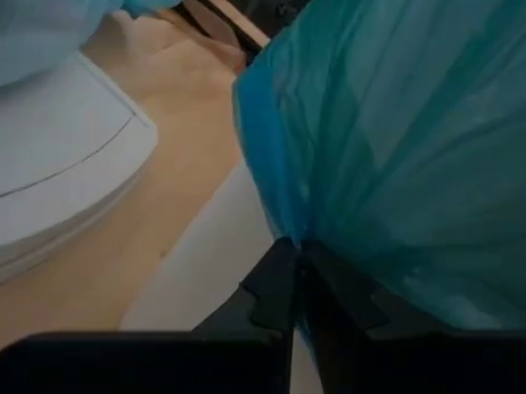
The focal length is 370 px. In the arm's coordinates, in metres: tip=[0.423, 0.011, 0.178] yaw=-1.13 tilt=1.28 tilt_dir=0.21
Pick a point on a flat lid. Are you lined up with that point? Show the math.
Flat lid: pixel (25, 171)
Spot straight below the gripper: below the image
Offset right in the image ≈ -0.094 m
Offset up in the image ≈ 0.101 m
Image right, in the arm's axes = (cos(yaw), sin(yaw)) = (cos(-1.13), sin(-1.13)) = (0.427, -0.904)
Image up, in the arm's axes = (-sin(yaw), cos(yaw)) = (0.904, 0.427)
Move = offset right * image right + offset up * image up = -0.094 * (0.427, -0.904) + 0.101 * (0.904, 0.427) = (0.051, 0.128) m
Goal = tip + move = (0.423, 0.011) + (0.051, 0.128) = (0.474, 0.139) m
Distance to move = sqrt(0.051^2 + 0.128^2) = 0.138 m
Lined up (within 0.02 m)? 0.138 >= 0.02, so no
